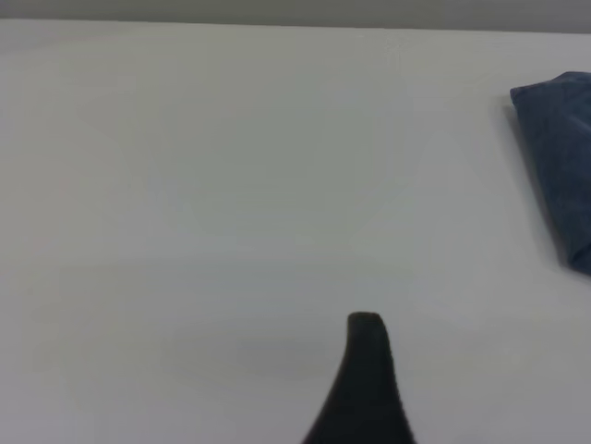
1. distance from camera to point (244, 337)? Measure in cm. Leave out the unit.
45.2
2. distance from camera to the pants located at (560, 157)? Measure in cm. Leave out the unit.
55.7
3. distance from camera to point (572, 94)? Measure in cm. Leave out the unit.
60.1
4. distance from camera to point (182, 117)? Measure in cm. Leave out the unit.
59.7
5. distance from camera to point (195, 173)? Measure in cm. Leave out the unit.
55.1
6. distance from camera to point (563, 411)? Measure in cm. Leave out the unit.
42.7
